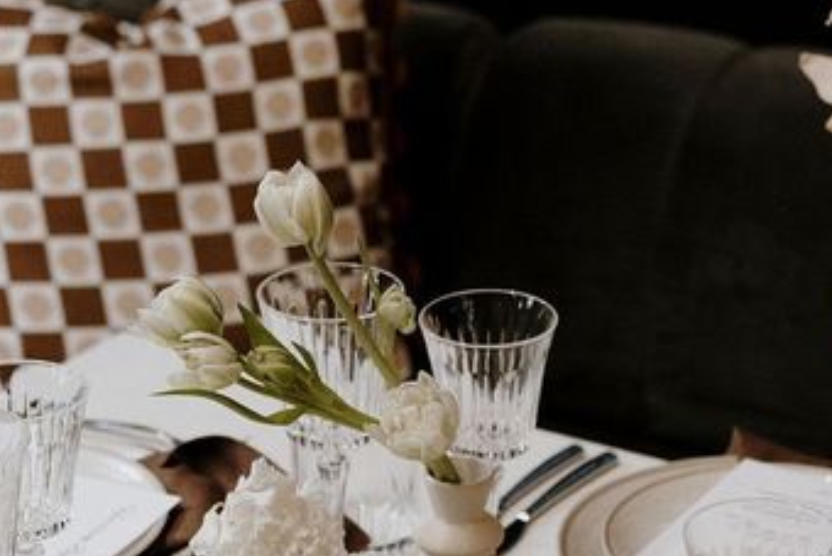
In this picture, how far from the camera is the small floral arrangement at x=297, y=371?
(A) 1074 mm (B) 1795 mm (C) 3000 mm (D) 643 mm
(B)
